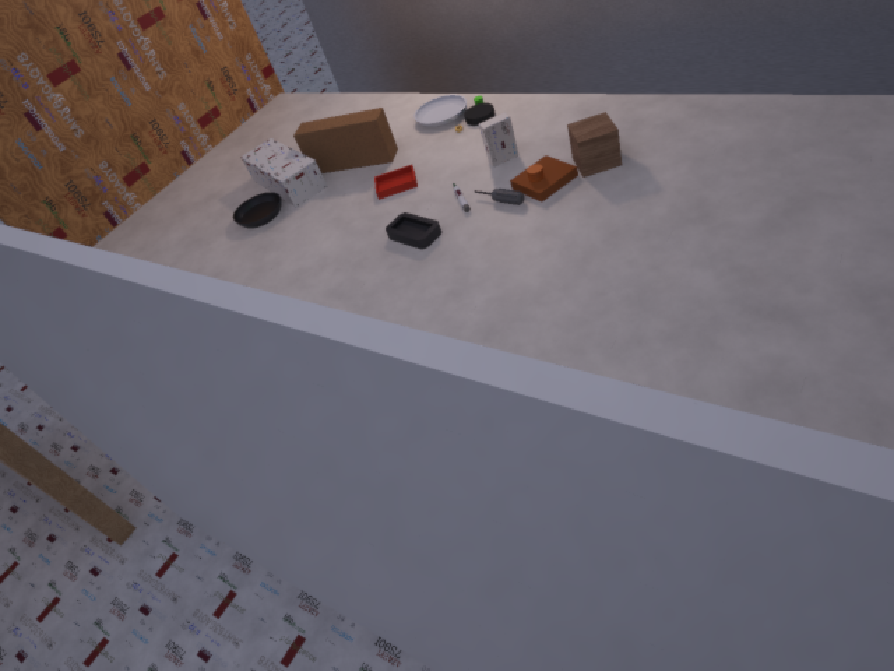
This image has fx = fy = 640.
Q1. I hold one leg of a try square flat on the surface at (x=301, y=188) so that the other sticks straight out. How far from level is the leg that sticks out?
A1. approx. 0 degrees

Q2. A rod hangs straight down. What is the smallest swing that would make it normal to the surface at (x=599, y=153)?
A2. approx. 90 degrees

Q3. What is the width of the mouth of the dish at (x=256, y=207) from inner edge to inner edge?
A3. approx. 0.089 metres

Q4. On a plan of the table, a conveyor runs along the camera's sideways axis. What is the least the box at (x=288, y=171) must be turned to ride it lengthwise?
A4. approx. 50 degrees

